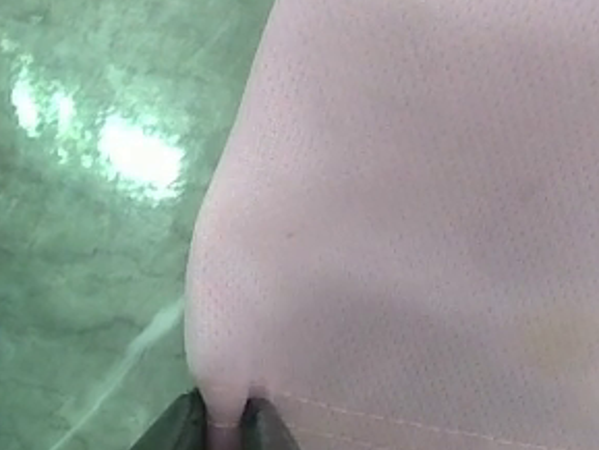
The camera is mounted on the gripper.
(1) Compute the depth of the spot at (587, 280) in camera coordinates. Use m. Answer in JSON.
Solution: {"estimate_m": 0.138}
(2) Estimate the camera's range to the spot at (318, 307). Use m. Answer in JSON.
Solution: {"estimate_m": 0.141}
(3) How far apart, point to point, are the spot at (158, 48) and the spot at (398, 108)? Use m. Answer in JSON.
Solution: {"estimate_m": 0.039}
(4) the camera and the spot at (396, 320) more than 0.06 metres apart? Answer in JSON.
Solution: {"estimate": true}
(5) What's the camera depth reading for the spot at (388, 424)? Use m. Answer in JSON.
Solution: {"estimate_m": 0.148}
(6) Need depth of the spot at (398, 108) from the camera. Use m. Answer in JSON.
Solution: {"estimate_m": 0.131}
